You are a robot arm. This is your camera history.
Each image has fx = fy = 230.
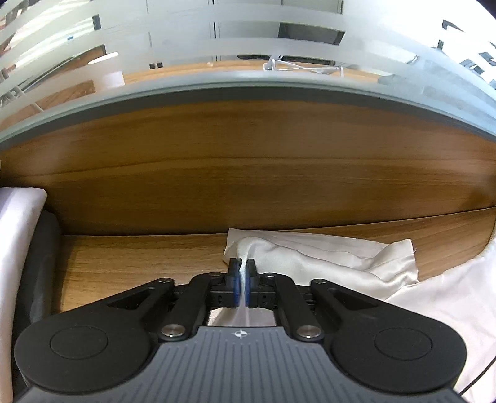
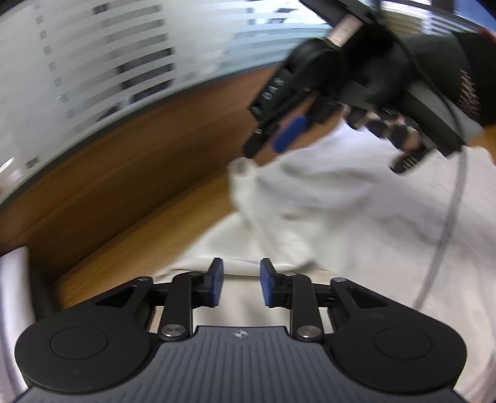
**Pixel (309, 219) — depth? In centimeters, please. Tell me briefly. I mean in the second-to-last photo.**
Maybe 21.4 cm.

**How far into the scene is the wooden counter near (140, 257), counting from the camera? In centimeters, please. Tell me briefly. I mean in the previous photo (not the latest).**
20.0 cm.

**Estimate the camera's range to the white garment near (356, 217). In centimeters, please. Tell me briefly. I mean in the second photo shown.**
The depth is 25.8 cm.

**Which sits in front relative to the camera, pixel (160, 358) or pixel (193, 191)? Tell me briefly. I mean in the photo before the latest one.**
Pixel (160, 358).

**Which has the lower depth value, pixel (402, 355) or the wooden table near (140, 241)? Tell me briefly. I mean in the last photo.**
Closer: pixel (402, 355)

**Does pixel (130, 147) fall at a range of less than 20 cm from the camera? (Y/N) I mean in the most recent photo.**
N.

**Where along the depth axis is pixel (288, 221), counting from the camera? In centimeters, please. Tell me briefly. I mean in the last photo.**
26.7 cm from the camera.

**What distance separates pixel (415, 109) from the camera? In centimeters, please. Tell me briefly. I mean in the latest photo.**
It's roughly 12.7 cm from the lens.

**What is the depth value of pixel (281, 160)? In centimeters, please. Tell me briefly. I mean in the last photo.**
Looks like 32.6 cm.

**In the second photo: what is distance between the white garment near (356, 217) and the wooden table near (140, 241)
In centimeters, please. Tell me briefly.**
Roughly 27.5 cm.

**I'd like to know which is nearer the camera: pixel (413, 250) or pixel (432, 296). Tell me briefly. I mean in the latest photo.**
Pixel (432, 296) is nearer the lens.

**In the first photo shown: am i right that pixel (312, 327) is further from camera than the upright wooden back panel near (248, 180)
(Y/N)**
N.

